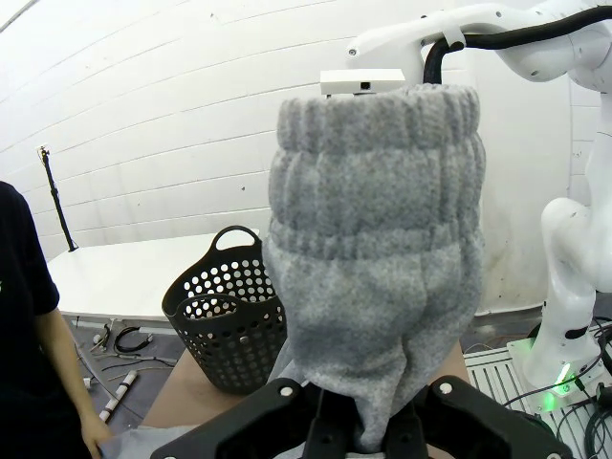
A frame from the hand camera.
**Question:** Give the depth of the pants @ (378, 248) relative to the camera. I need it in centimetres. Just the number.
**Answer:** 7.6

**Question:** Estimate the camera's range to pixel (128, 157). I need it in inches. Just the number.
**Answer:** 69.5

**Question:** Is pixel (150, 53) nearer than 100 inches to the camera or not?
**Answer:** Yep.

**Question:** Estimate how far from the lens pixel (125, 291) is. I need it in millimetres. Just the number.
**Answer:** 1055

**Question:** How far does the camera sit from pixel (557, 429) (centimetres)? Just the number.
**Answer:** 47.0

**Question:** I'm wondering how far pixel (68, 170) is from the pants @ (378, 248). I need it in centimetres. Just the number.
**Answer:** 239.2

